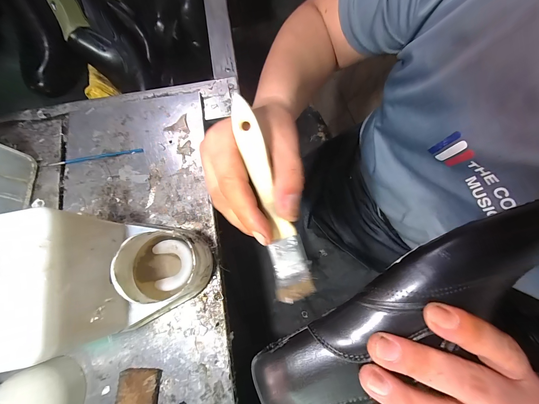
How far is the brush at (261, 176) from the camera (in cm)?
17.1
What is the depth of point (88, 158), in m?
0.385
